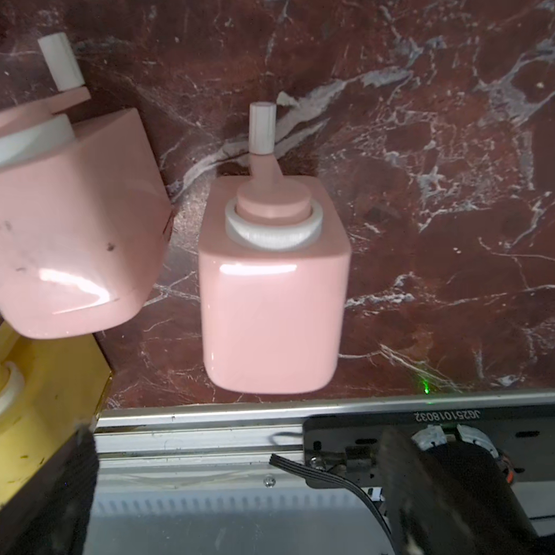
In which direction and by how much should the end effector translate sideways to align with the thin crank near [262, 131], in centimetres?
1.0 centimetres right
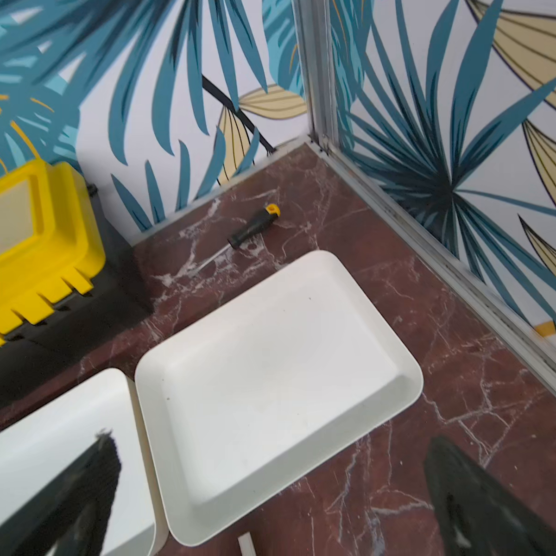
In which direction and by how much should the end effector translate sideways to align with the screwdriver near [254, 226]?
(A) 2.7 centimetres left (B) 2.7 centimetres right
A
